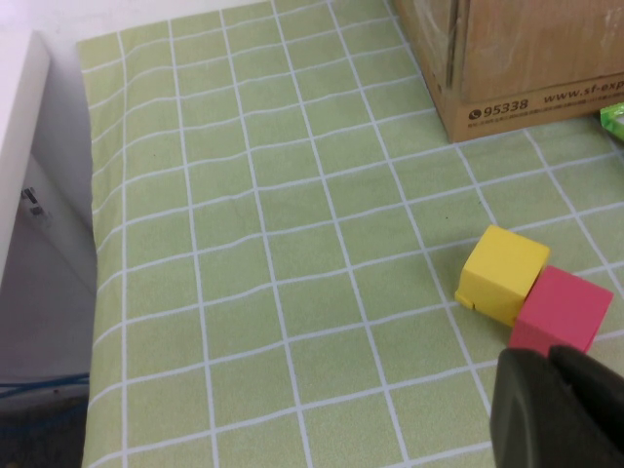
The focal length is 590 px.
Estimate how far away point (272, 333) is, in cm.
35.2
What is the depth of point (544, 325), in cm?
29.6
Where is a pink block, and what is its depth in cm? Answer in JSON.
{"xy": [564, 309], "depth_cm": 30.0}
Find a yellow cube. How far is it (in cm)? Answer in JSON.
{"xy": [501, 270], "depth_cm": 31.8}
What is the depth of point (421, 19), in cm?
41.3
